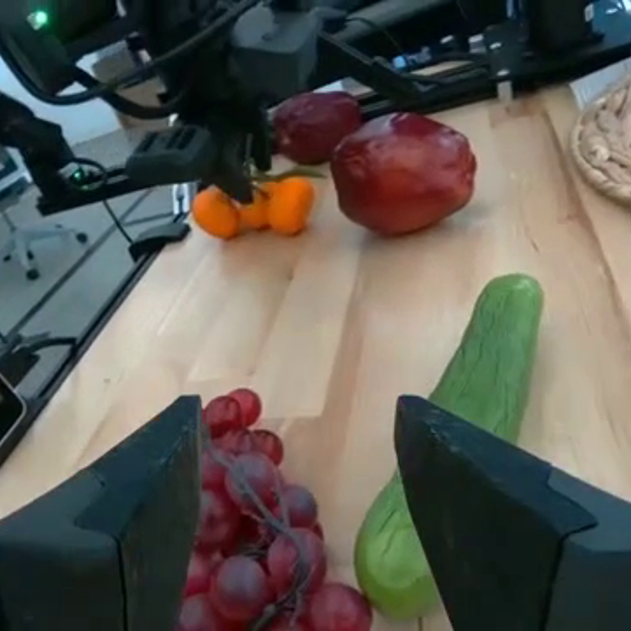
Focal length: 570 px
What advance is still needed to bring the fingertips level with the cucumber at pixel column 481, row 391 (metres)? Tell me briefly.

0.093 metres from the fingertips.

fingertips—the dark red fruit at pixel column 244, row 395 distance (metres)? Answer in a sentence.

I estimate 0.152 metres.

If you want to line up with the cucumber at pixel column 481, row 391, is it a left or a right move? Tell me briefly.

Easy: right.

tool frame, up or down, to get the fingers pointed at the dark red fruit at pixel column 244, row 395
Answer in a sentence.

The gripper should go down.

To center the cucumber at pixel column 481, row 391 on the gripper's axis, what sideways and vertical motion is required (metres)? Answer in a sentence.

Move 0.074 metres to the right and 0.044 metres down.

